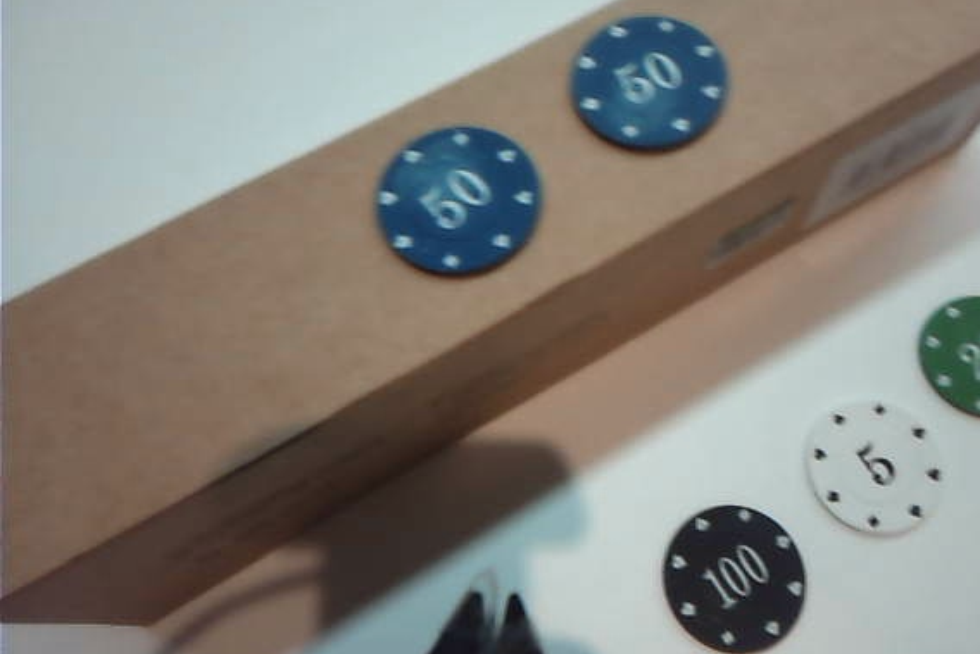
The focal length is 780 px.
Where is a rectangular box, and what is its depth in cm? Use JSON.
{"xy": [219, 378], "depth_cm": 17.0}
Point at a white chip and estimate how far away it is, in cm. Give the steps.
Position in the image: (872, 458)
Edge pixels: (853, 403), (896, 533)
Apparent size = √((896 - 853)² + (533 - 403)²) = 137 px
Actual size ≈ 3.8 cm
Depth = focal length × actual size / apparent size = 780 × 3.8 / 137 = 21.6 cm
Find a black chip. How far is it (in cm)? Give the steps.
Position in the image: (734, 573)
Edge pixels: (665, 579), (804, 579)
Apparent size = 804 - 665 = 139 px
Actual size ≈ 3.9 cm
Depth = focal length × actual size / apparent size = 780 × 3.9 / 139 = 21.9 cm
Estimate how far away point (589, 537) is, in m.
0.222
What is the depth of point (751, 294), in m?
0.247
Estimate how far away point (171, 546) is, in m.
0.178
